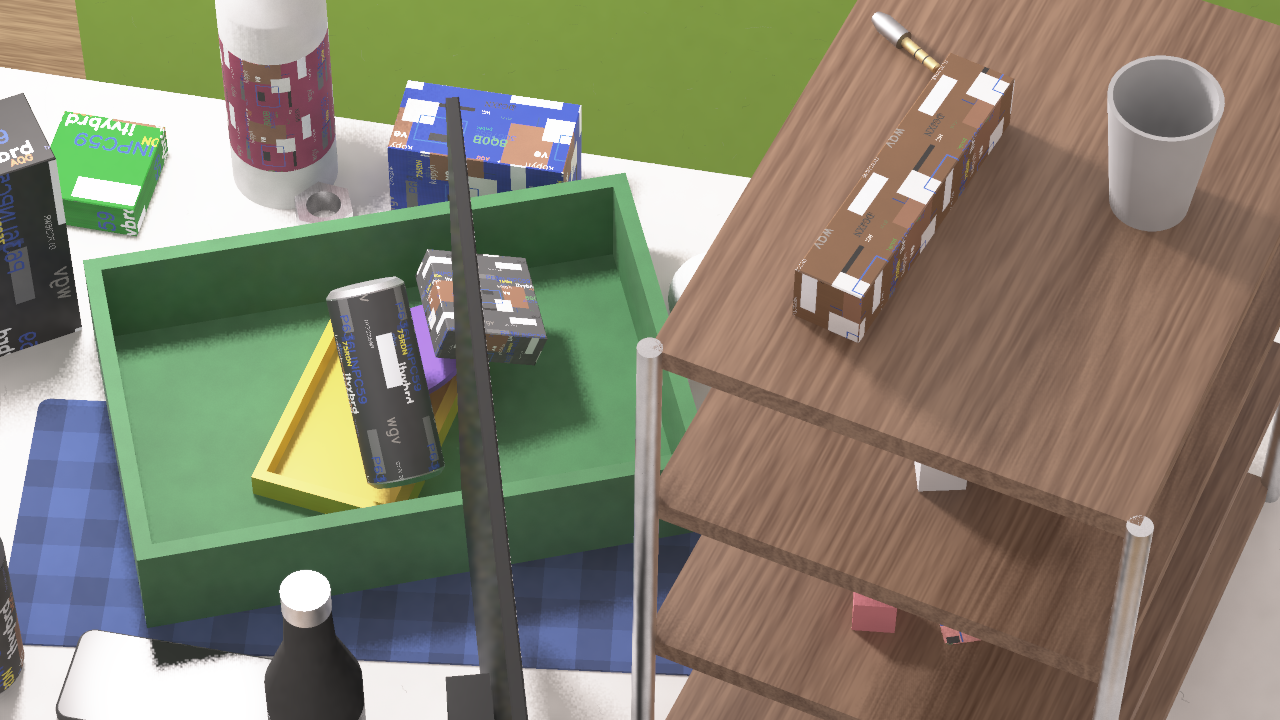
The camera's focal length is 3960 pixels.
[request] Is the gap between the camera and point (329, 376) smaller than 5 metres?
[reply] yes
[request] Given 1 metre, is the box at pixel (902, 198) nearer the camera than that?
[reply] no
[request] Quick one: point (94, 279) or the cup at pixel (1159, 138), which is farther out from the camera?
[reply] point (94, 279)
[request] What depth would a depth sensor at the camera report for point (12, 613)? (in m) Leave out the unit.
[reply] 2.53
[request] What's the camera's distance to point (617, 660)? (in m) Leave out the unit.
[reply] 2.59
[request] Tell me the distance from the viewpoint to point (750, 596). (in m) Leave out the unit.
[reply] 2.44
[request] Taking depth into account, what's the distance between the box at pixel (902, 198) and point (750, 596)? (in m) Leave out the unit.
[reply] 0.33
